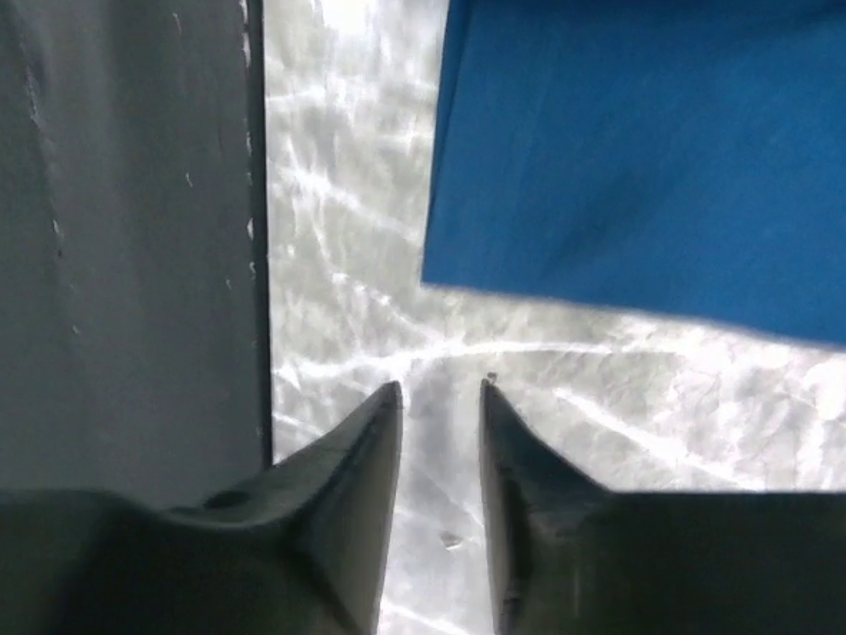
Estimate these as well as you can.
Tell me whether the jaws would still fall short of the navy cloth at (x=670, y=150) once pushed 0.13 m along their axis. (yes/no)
no
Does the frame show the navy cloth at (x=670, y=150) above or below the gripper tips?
above
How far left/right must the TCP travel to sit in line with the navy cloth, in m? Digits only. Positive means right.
+0.070
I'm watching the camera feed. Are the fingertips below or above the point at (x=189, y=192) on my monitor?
below
